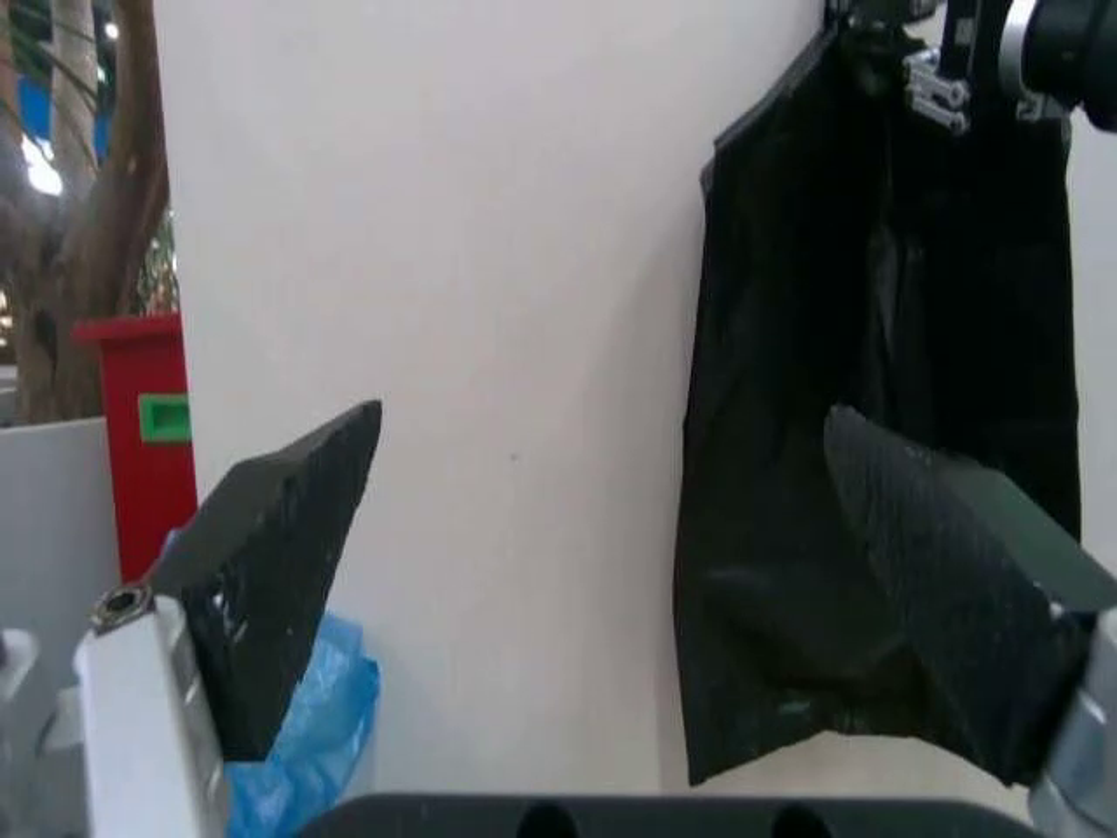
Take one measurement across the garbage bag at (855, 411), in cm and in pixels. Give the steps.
True span ≈ 30.2 cm
Endpoints: (690, 400), (1076, 427)
Span in pixels = sqrt((1076 - 690)^2 + (427 - 400)^2) = 387 px
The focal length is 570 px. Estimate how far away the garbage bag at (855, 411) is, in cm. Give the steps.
Depth = focal length * true span / span in pixels = 570 * 30.2 / 387 = 44.5 cm
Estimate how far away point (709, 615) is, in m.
0.454
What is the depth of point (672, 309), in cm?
49.2
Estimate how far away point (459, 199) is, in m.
0.467
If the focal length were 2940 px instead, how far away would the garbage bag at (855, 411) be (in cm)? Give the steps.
Depth = focal length * true span / span in pixels = 2940 * 30.2 / 387 = 229.4 cm
